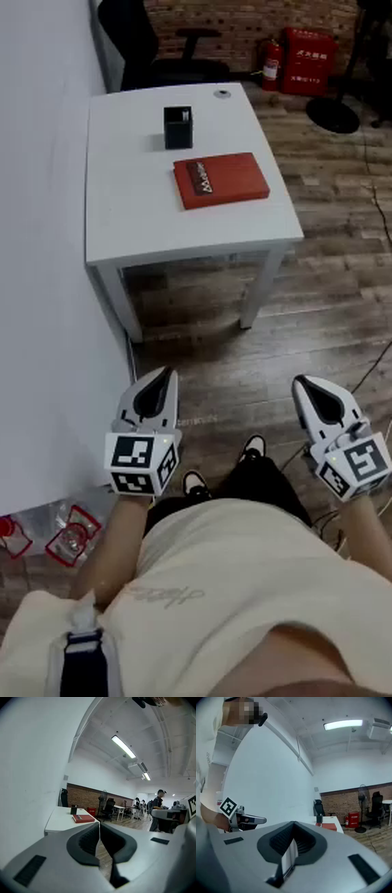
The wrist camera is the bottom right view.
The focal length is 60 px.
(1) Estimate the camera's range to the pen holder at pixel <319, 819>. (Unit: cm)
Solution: It's roughly 78.3 cm from the lens.
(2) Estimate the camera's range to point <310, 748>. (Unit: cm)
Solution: It's roughly 192.7 cm from the lens.
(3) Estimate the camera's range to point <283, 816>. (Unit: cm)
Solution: It's roughly 61.7 cm from the lens.
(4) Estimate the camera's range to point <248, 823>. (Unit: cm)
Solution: It's roughly 17.5 cm from the lens.
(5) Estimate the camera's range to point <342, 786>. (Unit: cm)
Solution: It's roughly 172.4 cm from the lens.
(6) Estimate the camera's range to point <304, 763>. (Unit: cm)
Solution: It's roughly 146.5 cm from the lens.
